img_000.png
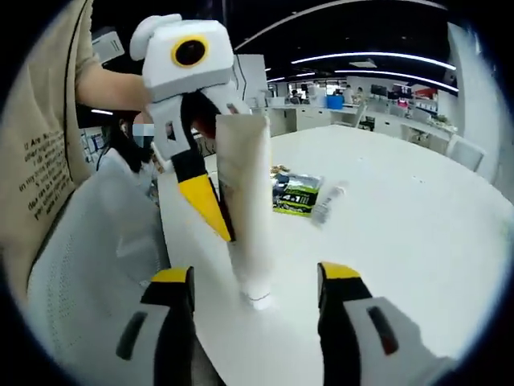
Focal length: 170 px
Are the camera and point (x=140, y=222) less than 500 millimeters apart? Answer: yes
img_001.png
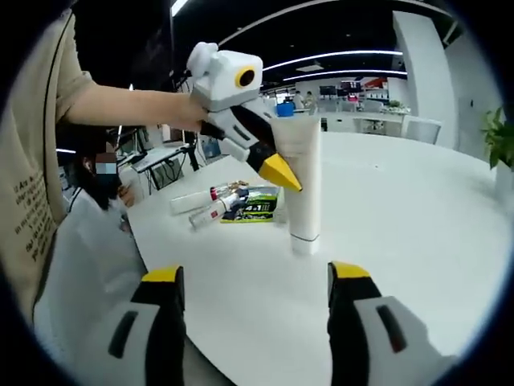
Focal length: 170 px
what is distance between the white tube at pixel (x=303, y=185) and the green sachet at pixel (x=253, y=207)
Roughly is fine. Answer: 204 millimeters
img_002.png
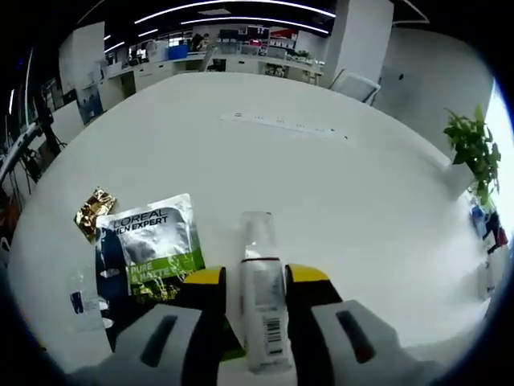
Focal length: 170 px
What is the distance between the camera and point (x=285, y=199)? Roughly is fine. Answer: 180 millimeters
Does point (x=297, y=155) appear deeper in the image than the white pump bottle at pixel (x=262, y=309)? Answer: yes
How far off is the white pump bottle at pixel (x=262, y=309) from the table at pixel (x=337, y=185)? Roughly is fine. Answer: 179 millimeters
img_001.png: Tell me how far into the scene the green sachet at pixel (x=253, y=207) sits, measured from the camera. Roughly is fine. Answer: 372 millimeters
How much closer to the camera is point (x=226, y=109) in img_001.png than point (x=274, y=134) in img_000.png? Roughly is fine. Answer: 3660 millimeters
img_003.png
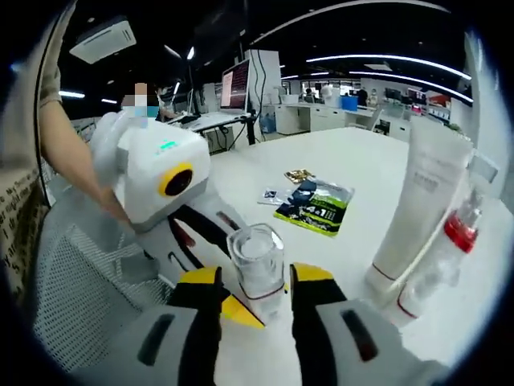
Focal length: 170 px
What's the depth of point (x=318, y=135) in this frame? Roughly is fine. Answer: 763 millimeters
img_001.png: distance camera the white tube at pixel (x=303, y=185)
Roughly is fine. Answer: 182 millimeters
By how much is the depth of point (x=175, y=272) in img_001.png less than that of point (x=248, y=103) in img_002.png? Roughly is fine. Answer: 276 millimeters
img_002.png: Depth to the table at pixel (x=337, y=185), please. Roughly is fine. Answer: 205 millimeters
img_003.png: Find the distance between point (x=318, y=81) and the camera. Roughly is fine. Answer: 4605 millimeters
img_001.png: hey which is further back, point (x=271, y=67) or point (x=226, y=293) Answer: point (x=271, y=67)
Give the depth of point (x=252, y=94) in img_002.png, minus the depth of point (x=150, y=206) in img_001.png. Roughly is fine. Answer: -82 millimeters
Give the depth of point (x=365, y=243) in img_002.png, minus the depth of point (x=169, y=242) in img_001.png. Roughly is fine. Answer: -170 millimeters
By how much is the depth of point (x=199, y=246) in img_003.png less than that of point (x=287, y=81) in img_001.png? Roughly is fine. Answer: 4644 millimeters
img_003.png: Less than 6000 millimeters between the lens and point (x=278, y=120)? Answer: yes
